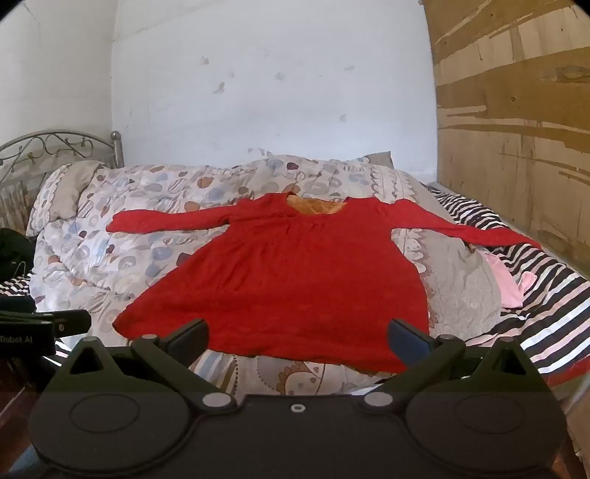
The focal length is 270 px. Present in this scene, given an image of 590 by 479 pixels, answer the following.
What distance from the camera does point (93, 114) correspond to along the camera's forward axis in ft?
4.637

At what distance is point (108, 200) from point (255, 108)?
1123mm

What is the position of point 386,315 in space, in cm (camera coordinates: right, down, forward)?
(9.0, 6.2, 26.7)

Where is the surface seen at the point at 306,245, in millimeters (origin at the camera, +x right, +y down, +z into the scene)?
(14, -15, 498)

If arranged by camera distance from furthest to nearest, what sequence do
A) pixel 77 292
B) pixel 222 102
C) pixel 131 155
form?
pixel 131 155, pixel 222 102, pixel 77 292

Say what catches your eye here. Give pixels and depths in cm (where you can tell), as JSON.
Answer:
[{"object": "pink cloth", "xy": [510, 283], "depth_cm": 36.5}, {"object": "red dress", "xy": [280, 280]}]

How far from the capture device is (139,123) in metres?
1.662

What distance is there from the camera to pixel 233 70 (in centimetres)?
147.3

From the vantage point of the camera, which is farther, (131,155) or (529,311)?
(131,155)

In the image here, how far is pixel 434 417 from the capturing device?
45 mm

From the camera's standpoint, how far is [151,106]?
1603 mm

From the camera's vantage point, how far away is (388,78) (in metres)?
1.391

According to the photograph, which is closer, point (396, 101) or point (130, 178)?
point (130, 178)

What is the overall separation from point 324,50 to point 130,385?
1.862 metres

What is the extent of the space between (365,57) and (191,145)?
4.256 ft

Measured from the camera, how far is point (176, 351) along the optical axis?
9.3 centimetres

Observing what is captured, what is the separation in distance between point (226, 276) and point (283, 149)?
1.422 m

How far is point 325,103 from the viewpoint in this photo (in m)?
1.514
